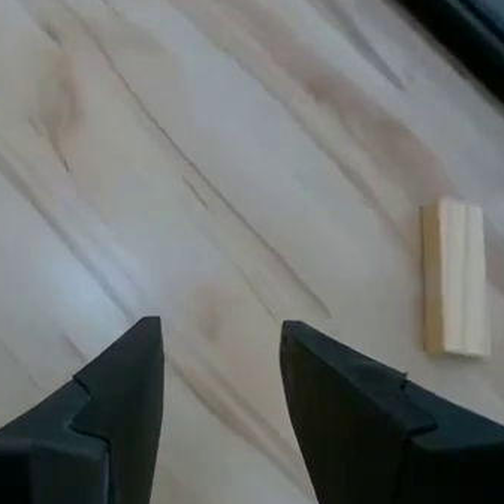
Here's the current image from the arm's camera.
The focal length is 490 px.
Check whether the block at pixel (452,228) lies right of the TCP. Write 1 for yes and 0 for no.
1

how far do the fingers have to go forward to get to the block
5.4 inches

